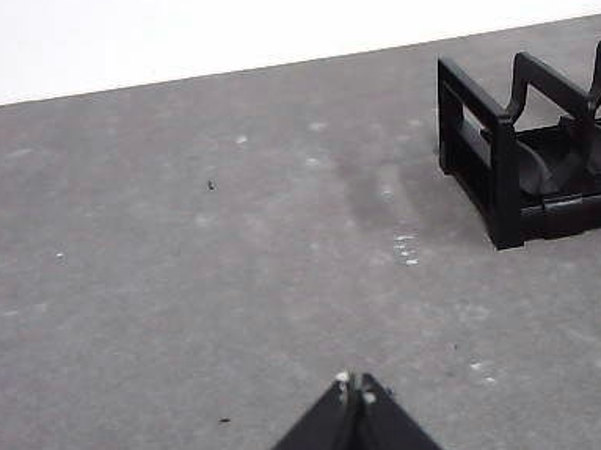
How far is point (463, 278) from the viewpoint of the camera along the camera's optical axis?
37.9 cm

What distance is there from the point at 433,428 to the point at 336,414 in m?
0.193

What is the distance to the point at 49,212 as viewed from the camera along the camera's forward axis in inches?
20.24

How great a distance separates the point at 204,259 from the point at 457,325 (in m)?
0.161

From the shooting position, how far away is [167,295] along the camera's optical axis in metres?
0.401

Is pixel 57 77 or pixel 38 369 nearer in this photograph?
pixel 38 369

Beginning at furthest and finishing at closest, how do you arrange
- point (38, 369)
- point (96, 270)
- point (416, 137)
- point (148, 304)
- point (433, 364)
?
point (416, 137) → point (96, 270) → point (148, 304) → point (38, 369) → point (433, 364)

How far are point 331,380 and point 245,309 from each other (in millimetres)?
76

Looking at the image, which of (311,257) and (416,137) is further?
(416,137)

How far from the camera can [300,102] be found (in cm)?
65.3

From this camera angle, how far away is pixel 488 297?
0.362 metres

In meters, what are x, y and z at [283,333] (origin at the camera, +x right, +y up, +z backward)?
(-0.009, -0.055, -0.358)

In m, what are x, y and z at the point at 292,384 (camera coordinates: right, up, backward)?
(-0.004, -0.073, -0.323)

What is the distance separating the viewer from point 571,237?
40.0 cm

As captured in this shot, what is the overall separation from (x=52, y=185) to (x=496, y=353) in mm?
373

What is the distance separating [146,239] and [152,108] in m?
0.261

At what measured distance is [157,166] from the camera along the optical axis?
22.14 inches

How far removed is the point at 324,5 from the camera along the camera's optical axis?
0.766 m

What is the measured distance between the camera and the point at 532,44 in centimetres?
73.7

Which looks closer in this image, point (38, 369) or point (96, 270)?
point (38, 369)

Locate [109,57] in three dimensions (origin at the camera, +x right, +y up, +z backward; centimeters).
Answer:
(-19.5, 17.2, -76.0)

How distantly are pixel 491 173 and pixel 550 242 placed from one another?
0.054m

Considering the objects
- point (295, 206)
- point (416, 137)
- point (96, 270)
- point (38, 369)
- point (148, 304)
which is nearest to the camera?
point (38, 369)
